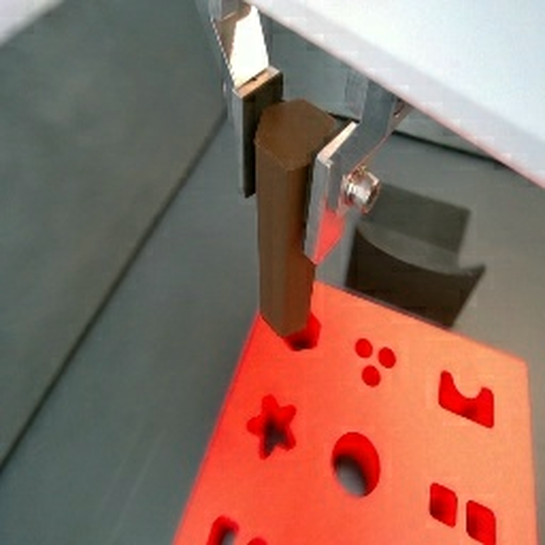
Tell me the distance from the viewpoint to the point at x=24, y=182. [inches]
The point at x=24, y=182 appears at a camera distance of 12.3 in.
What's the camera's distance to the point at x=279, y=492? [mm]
Seen from the camera, the point at x=279, y=492 lies at a depth of 242 mm.
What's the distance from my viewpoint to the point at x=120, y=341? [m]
Measured from the camera, the point at x=120, y=341 is 0.362 m away.
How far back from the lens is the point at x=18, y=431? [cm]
The distance between the lens and the point at x=18, y=431 is 31.4 cm.
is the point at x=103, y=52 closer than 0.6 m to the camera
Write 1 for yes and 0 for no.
1
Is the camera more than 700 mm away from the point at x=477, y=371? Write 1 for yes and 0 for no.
0
